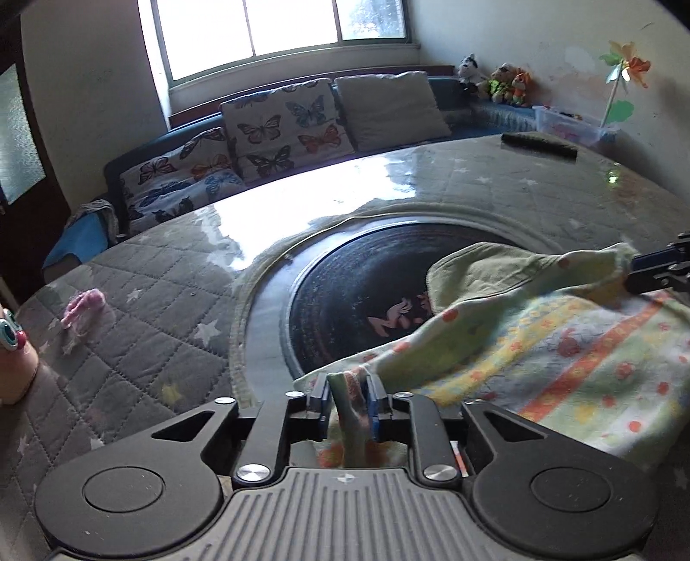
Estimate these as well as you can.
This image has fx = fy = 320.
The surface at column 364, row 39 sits 2.014 metres from the camera.
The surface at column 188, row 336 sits 0.236 metres from the camera.
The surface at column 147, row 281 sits 0.311 metres from the camera.
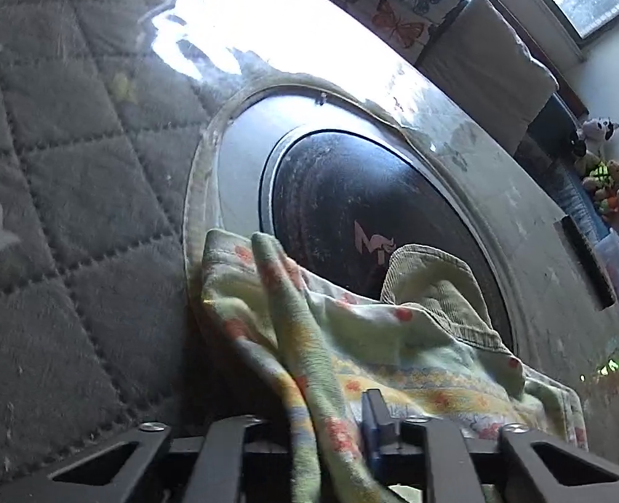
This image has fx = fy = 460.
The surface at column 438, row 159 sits 0.409 metres from the camera.
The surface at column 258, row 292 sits 0.165 metres from the camera.
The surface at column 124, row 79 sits 0.208 metres from the camera.
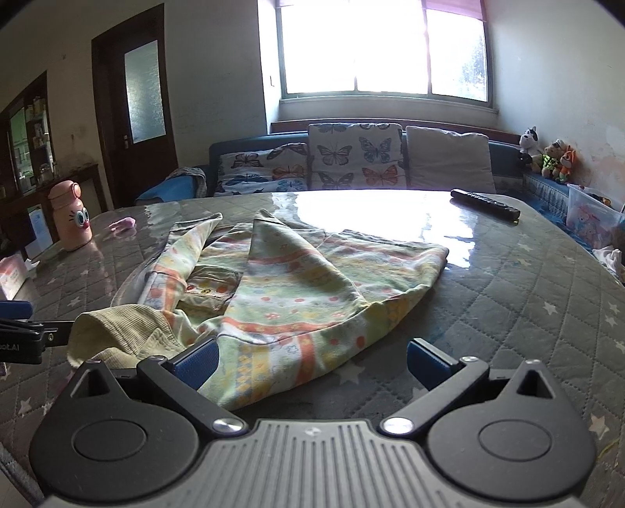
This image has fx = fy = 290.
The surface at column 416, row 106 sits 2.197 metres from the camera.
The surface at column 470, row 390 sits 0.070 metres from the camera.
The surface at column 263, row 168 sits 1.778 metres from the camera.
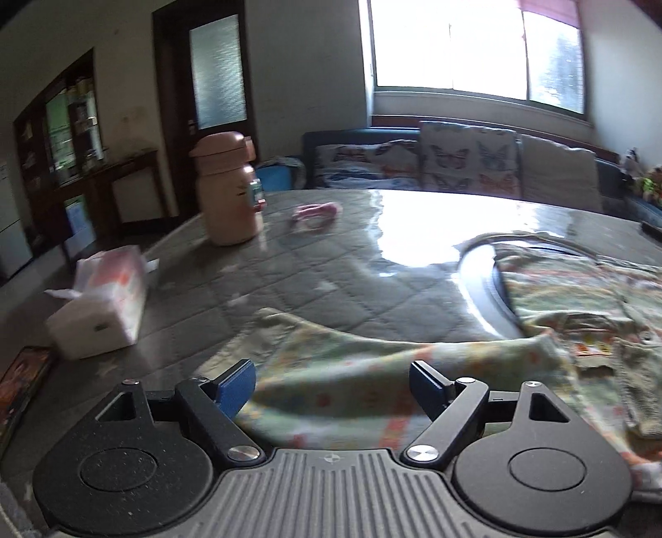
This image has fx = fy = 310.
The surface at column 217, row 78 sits 1.972 metres from the camera.
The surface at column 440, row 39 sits 1.848 metres from the camera.
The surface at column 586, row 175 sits 1.329 metres from the camera.
